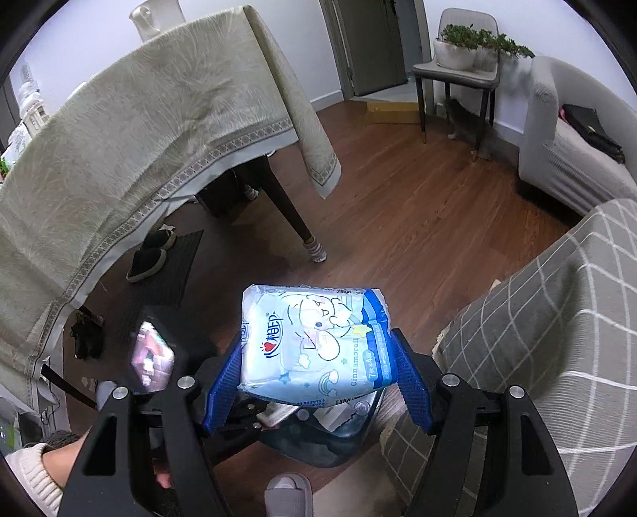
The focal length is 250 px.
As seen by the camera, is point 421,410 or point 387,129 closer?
point 421,410

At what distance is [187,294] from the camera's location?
84.5 cm

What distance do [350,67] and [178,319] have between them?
2323mm

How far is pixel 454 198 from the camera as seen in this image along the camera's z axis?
82.4cm

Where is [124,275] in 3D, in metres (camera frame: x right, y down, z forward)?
(-1.081, 0.042, 1.047)

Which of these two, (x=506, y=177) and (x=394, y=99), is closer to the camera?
(x=506, y=177)

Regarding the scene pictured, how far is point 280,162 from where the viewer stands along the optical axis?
4.171 ft

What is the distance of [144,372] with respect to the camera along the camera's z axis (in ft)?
0.42

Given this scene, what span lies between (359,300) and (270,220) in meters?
0.91

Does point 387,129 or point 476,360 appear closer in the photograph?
point 476,360

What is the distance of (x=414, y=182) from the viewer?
92.2cm

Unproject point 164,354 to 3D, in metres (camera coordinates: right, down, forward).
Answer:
(-0.098, 0.055, 0.127)

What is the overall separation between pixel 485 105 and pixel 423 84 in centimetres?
74.1

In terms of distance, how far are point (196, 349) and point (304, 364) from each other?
7.7 cm

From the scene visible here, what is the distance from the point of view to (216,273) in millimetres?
872

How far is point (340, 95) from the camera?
5.807 ft

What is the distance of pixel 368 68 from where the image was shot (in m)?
1.67
